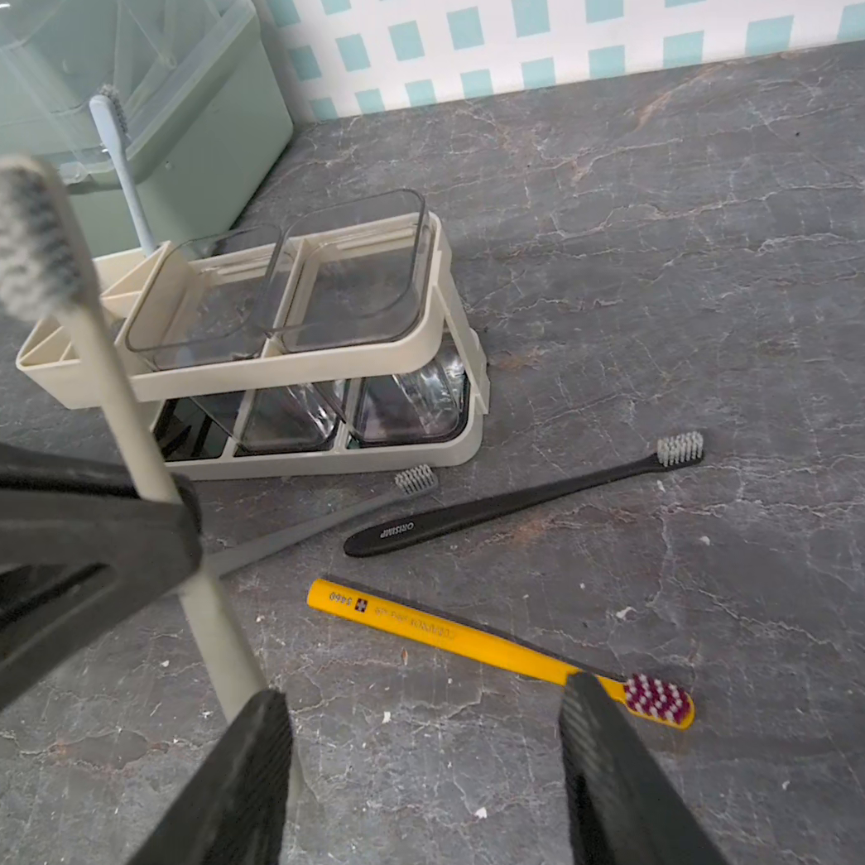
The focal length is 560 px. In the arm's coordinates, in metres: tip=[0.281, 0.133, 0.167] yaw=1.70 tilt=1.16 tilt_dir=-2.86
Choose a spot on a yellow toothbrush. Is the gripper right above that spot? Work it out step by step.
Yellow toothbrush: pixel (651, 699)
Where the gripper would land: (547, 821)
Error right in the image ≈ 0.046 m
Error up in the image ≈ 0.034 m
Image right, in the arm's axes = (cos(yaw), sin(yaw)) = (cos(1.70), sin(1.70)) = (-0.129, 0.992)
Image up, in the arm's axes = (-sin(yaw), cos(yaw)) = (-0.992, -0.129)
Move = error right · image right + error up · image up = 0.046 · (-0.129, 0.992) + 0.034 · (-0.992, -0.129) = (-0.040, 0.041) m
New position = tip + move = (0.281, 0.133) + (-0.040, 0.041) = (0.241, 0.174) m
Distance to move = √((-0.040)² + 0.041²) = 0.057 m
Lined up (within 0.02 m)? 0.057 ≥ 0.02, so no
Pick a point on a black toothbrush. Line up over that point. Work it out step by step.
Black toothbrush: pixel (679, 450)
Where the gripper would land: (547, 821)
Error right in the image ≈ 0.082 m
Error up in the image ≈ 0.132 m
Image right, in the arm's axes = (cos(yaw), sin(yaw)) = (cos(1.70), sin(1.70)) = (-0.129, 0.992)
Image up, in the arm's axes = (-sin(yaw), cos(yaw)) = (-0.992, -0.129)
Move = error right · image right + error up · image up = 0.082 · (-0.129, 0.992) + 0.132 · (-0.992, -0.129) = (-0.142, 0.064) m
New position = tip + move = (0.281, 0.133) + (-0.142, 0.064) = (0.139, 0.197) m
Distance to move = √((-0.142)² + 0.064²) = 0.156 m
Lined up already (within 0.02 m)? 0.156 ≥ 0.02, so no
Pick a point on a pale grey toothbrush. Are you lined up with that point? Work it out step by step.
Pale grey toothbrush: pixel (414, 482)
Where the gripper would land: (547, 821)
Error right in the image ≈ -0.050 m
Error up in the image ≈ 0.142 m
Image right, in the arm's axes = (cos(yaw), sin(yaw)) = (cos(1.70), sin(1.70)) = (-0.129, 0.992)
Image up, in the arm's axes = (-sin(yaw), cos(yaw)) = (-0.992, -0.129)
Move = error right · image right + error up · image up = -0.050 · (-0.129, 0.992) + 0.142 · (-0.992, -0.129) = (-0.134, -0.068) m
New position = tip + move = (0.281, 0.133) + (-0.134, -0.068) = (0.147, 0.065) m
Distance to move = √((-0.134)² + (-0.068)²) = 0.150 m
Lined up (within 0.02 m)? 0.150 ≥ 0.02, so no
